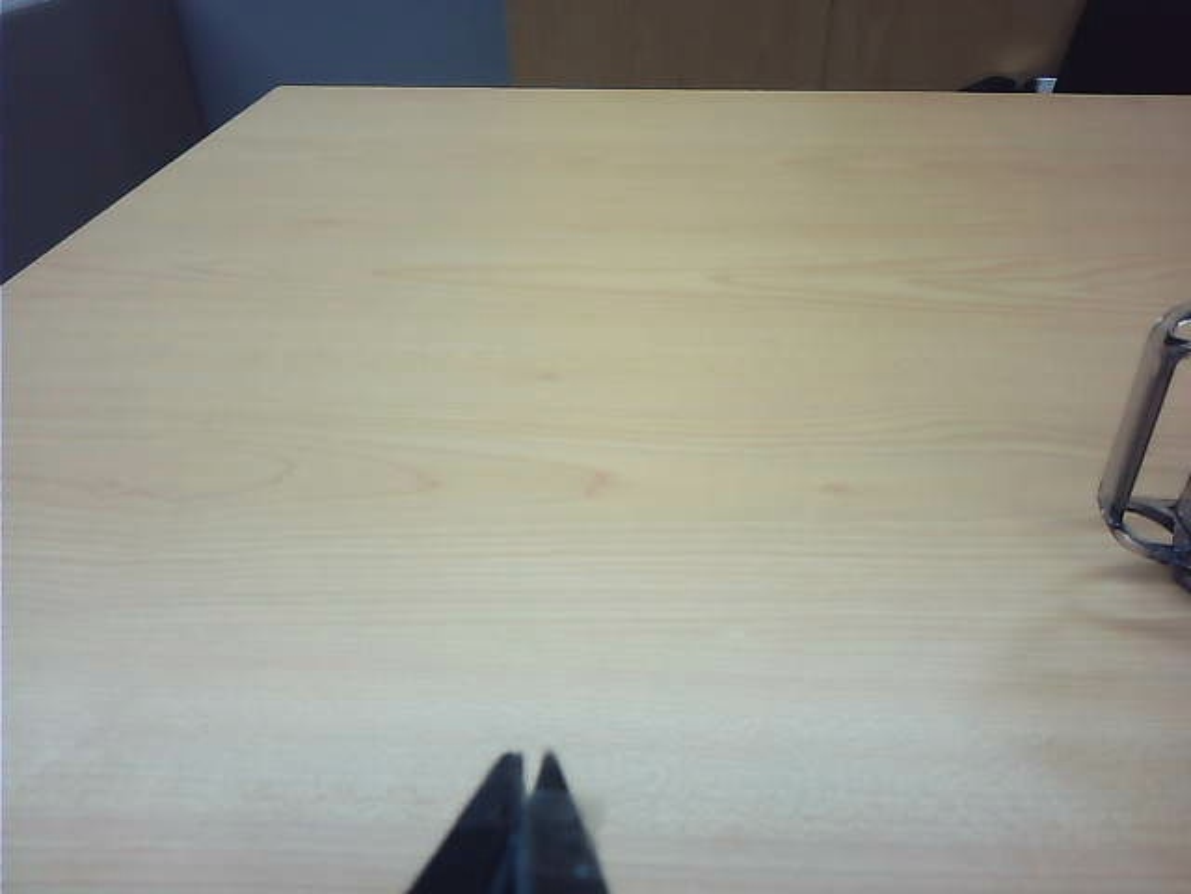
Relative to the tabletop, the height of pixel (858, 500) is 0.0 cm.
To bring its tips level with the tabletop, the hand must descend 12.5 cm.
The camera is 21.2 cm above the tabletop.
